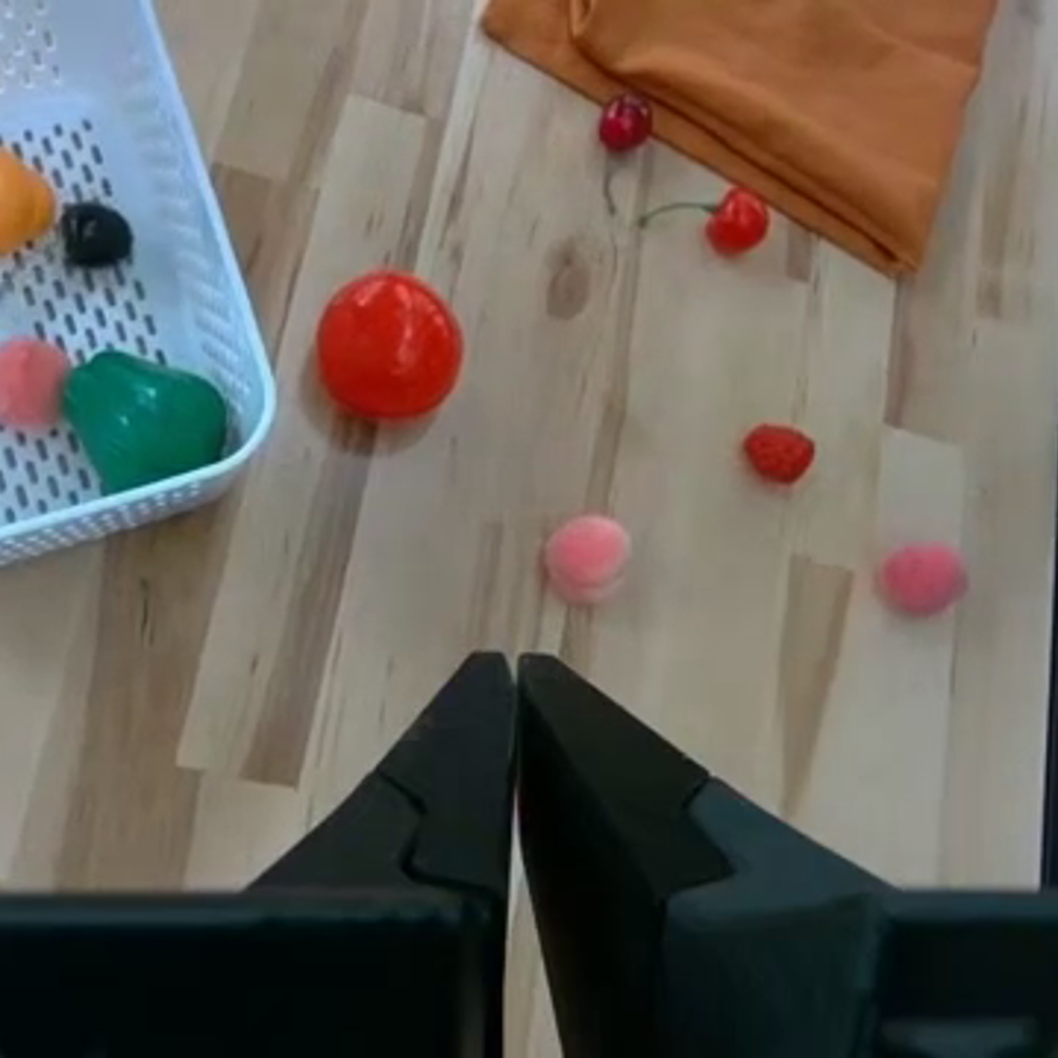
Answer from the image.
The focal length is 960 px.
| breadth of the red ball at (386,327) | 5.3cm |
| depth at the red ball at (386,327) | 34.1cm |
